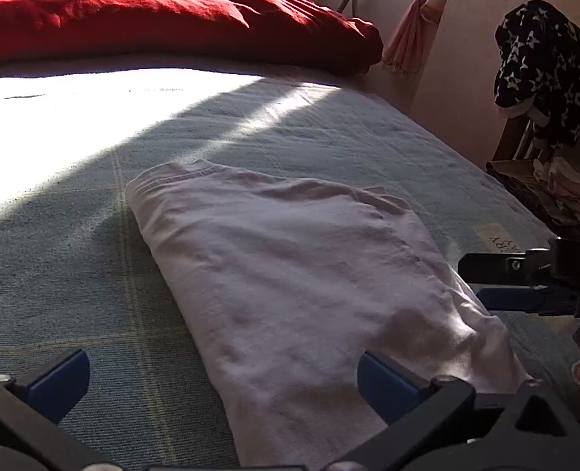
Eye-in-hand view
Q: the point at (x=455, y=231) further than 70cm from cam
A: No
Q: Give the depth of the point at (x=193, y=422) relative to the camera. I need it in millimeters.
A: Somewhere near 186mm.
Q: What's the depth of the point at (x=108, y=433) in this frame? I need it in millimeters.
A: Somewhere near 166mm.
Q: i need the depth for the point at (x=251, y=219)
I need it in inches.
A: It's roughly 11.5in from the lens.
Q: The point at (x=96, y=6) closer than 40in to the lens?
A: Yes
